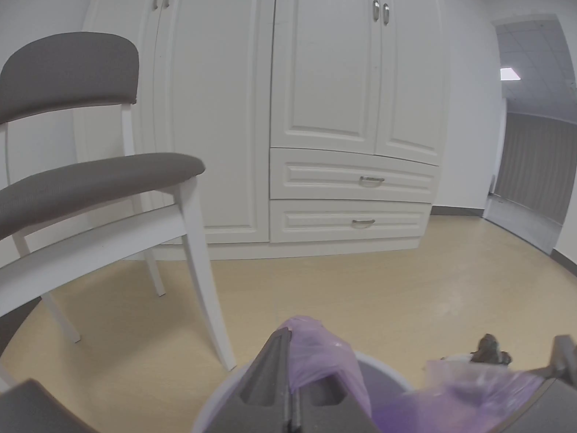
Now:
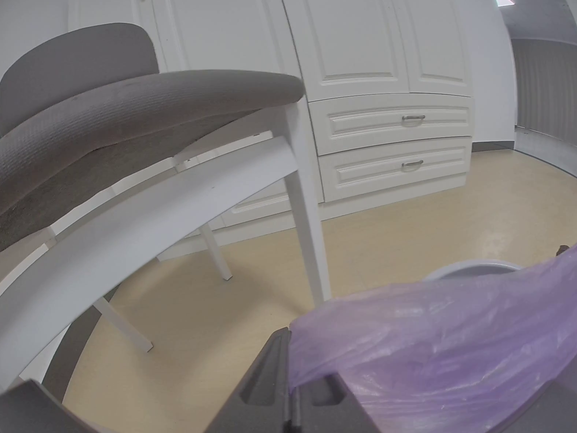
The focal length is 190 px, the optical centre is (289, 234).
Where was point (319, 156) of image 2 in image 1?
[270, 199]
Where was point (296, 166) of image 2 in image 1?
[185, 231]
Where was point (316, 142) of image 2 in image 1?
[270, 186]
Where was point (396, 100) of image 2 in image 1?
[357, 160]
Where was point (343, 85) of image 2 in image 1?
[307, 137]
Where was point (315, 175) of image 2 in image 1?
[264, 215]
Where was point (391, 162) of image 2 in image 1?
[342, 217]
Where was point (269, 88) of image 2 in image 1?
[150, 177]
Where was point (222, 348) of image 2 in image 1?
[136, 358]
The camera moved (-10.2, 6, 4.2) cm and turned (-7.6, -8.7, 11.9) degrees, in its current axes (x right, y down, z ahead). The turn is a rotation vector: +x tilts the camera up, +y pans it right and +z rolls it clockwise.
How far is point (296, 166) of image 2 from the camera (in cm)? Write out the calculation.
Match in image 1: (185, 231)
Lens distortion: too large to triangulate
Depth by eye ≈ 19.1 cm
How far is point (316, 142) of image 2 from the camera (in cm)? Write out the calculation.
Match in image 1: (270, 186)
Lens distortion: too large to triangulate
Depth by eye ≈ 60.2 cm
